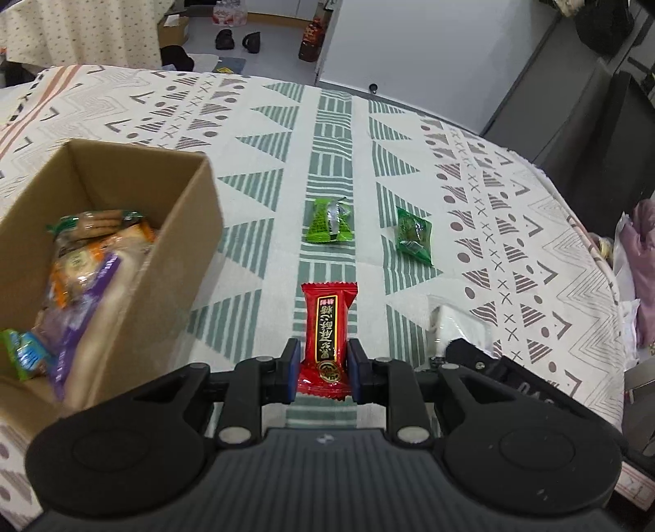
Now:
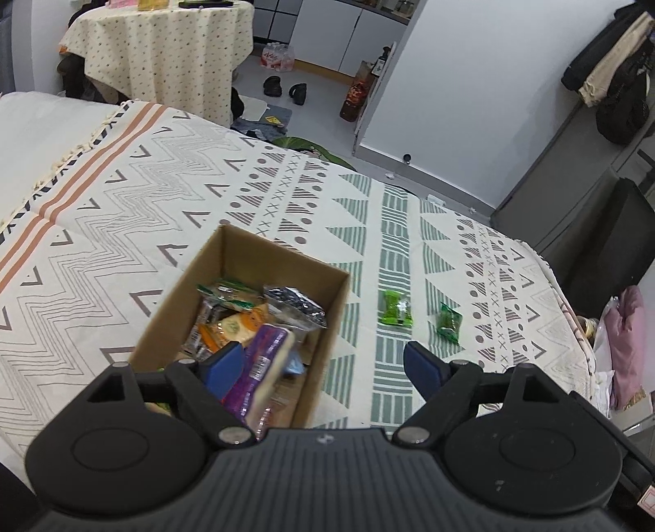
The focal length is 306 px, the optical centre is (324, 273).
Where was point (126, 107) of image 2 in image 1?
[41, 77]
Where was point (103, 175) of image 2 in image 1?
[14, 146]
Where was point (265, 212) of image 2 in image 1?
[163, 135]
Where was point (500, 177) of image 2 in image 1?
[479, 100]
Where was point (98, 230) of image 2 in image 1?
out of view
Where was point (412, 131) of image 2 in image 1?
[374, 58]
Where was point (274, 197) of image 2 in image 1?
[178, 119]
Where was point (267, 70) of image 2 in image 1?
[220, 27]
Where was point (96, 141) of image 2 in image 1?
[13, 117]
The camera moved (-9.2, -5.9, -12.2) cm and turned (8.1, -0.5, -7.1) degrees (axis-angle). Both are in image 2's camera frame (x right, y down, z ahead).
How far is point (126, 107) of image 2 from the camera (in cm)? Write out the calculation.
In image 1: (41, 77)
Lens distortion: too large to triangulate
Estimated depth ≈ 48.9 cm
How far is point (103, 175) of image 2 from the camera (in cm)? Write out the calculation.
In image 1: (14, 146)
Lens distortion: too large to triangulate
Estimated depth ≈ 42.2 cm
